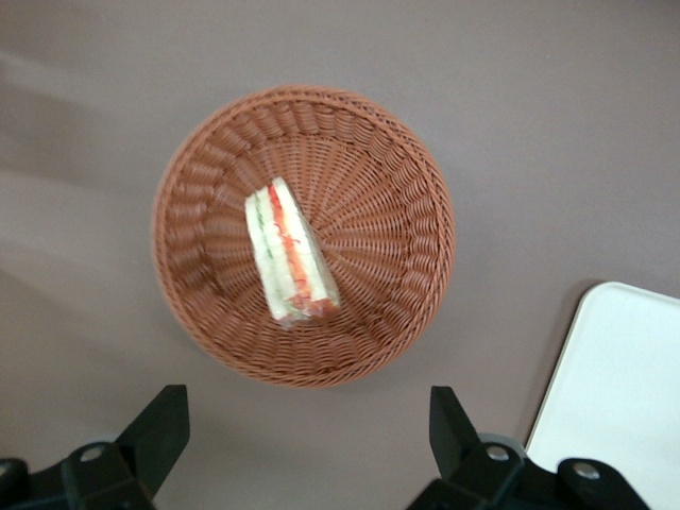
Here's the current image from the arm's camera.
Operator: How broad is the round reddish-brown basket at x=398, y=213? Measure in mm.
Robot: 290 millimeters.
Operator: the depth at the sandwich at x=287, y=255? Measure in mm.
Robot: 351 millimeters.
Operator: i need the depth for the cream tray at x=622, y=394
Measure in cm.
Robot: 47.5 centimeters.
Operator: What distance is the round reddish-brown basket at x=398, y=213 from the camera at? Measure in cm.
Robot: 43.7 centimeters.
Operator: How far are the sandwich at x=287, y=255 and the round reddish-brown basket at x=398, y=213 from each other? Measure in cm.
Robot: 14.4 centimeters.
